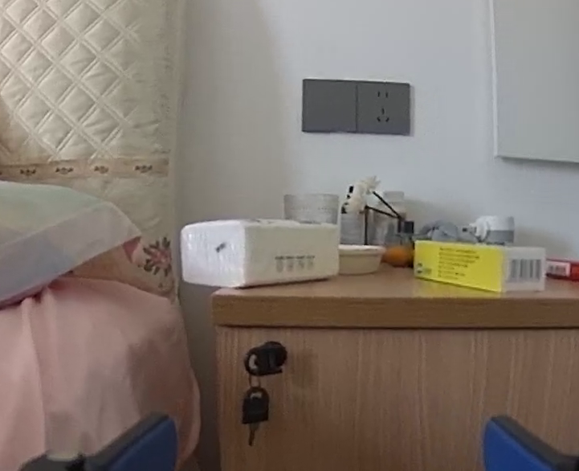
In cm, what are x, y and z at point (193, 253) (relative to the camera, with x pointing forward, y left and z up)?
(57.1, 9.3, -1.7)

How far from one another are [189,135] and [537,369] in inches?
26.17

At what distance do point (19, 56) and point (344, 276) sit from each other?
586 millimetres

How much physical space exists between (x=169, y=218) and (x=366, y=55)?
1.365 feet

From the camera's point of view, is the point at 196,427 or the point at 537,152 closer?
the point at 196,427

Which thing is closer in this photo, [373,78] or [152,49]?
[152,49]

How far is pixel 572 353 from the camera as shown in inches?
18.81

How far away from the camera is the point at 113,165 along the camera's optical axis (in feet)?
2.630

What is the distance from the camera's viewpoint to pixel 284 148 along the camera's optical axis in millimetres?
953

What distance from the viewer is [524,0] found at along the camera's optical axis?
0.924m

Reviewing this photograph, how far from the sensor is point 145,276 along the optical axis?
81.4 centimetres

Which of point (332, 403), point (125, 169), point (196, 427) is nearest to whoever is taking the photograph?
point (332, 403)

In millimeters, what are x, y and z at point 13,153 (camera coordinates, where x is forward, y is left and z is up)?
(796, 403, 125)

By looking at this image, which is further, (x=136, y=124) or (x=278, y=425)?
(x=136, y=124)

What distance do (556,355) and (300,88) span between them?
0.623 metres

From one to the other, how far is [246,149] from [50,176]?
315mm

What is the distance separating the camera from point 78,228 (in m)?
0.584

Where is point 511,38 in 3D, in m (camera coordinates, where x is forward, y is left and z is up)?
(0.928, -0.371, 0.344)

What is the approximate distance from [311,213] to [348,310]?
0.369 m

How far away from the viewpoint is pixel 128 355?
52.2 centimetres

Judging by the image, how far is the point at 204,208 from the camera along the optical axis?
0.951 m

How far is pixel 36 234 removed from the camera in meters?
0.533

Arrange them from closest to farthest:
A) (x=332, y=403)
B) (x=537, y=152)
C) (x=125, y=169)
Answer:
(x=332, y=403) → (x=125, y=169) → (x=537, y=152)
